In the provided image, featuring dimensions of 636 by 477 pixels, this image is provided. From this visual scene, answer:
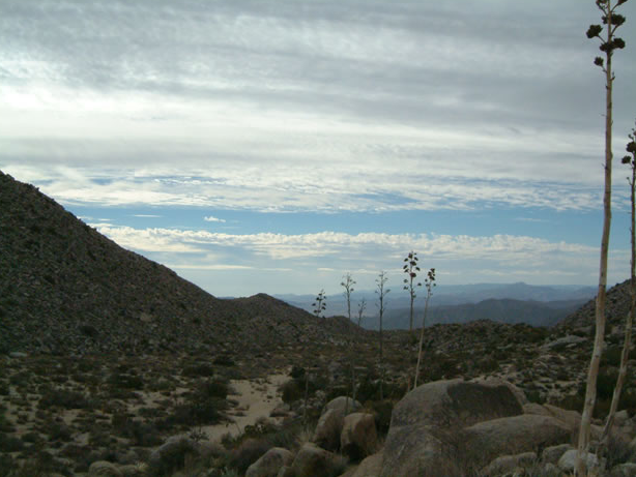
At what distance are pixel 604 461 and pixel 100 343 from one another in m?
29.6

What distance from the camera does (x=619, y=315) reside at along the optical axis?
30.8 m

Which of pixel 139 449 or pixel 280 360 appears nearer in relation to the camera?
pixel 139 449

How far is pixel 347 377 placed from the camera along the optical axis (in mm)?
27515

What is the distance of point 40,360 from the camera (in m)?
23.0

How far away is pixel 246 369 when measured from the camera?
31183 millimetres

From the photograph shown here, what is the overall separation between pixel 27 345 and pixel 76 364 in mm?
3311

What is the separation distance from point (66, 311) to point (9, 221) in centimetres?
1073

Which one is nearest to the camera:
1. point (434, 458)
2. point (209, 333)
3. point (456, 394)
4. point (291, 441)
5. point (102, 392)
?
point (434, 458)

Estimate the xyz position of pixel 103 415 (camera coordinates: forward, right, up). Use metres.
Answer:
(17.54, -7.95, -6.55)

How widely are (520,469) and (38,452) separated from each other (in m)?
12.8

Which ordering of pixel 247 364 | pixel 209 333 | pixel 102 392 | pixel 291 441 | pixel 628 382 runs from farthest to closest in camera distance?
pixel 209 333, pixel 247 364, pixel 102 392, pixel 628 382, pixel 291 441

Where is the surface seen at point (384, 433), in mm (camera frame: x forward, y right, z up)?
(12318, 1730, -5046)

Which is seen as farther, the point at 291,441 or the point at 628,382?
the point at 628,382

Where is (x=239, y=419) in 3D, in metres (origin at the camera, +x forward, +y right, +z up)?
(20.00, -3.29, -7.63)

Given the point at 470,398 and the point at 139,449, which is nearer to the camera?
the point at 470,398

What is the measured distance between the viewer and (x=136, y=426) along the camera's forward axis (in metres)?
16.5

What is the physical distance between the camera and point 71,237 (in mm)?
40149

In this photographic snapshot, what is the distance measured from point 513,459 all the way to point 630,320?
2858 mm

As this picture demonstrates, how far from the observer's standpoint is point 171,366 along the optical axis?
2839 centimetres

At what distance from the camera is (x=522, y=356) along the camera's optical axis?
1059 inches

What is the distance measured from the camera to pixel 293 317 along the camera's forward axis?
208ft

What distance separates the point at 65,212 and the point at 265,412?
3163cm
